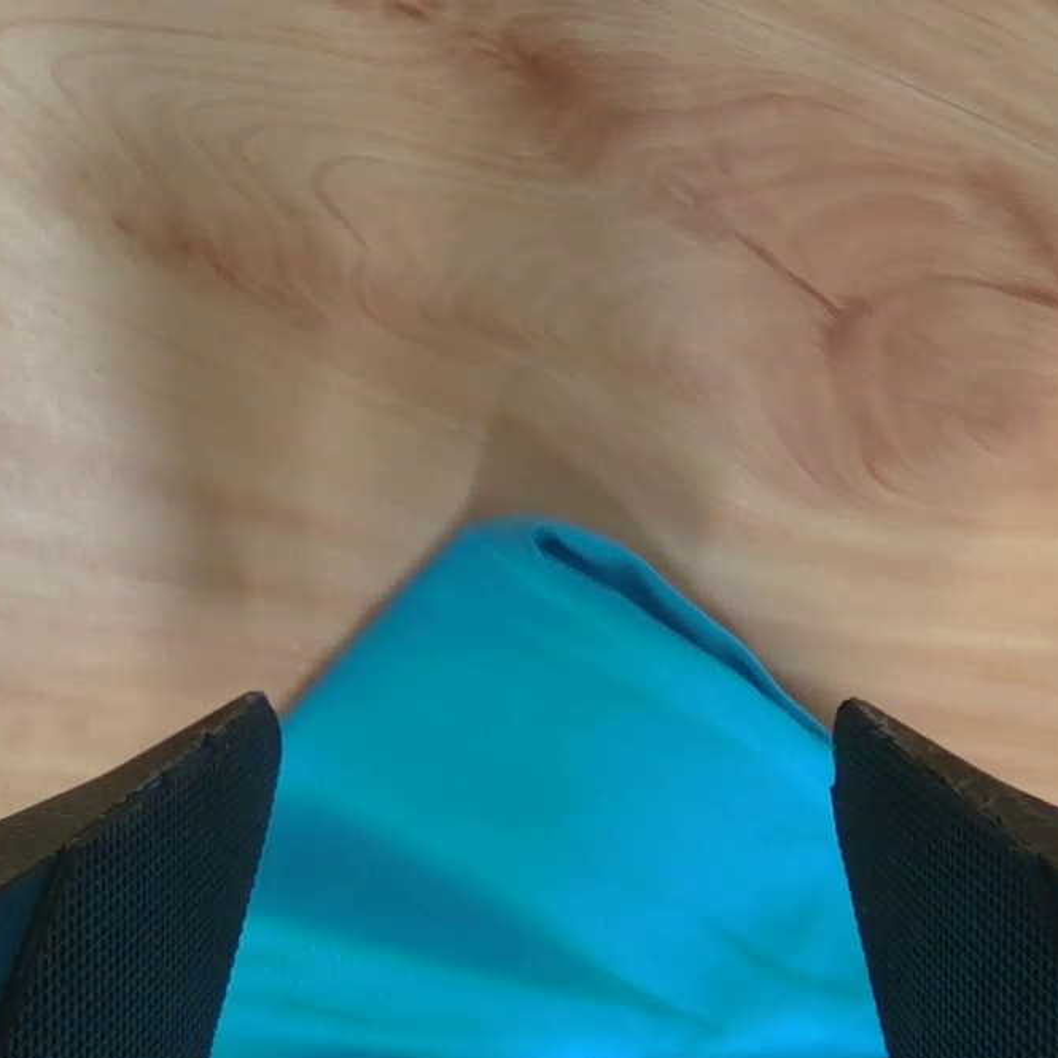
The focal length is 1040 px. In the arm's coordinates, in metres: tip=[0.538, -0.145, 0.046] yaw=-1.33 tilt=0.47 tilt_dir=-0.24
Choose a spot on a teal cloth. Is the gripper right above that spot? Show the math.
Teal cloth: pixel (548, 964)
Going straight down, the gripper lands at: (516, 620)
Gap right in the picture: about 0.005 m
Gap up in the picture: about -0.080 m
Picture right, in the arm's axes = (cos(yaw), sin(yaw)) = (cos(-1.33), sin(-1.33)) = (0.238, -0.971)
Picture up, in the arm's axes = (-sin(yaw), cos(yaw)) = (0.971, 0.238)
Move = gap right * picture right + gap up * picture up = 0.005 * (0.238, -0.971) + (-0.080) * (0.971, 0.238) = (-0.076, -0.024) m
Target = tip + move = (0.538, -0.145) + (-0.076, -0.024) = (0.462, -0.169) m
Distance to move = sqrt((-0.076)^2 + (-0.024)^2) = 0.080 m
Lined up (within 0.02 m)? 0.080 >= 0.02, so no
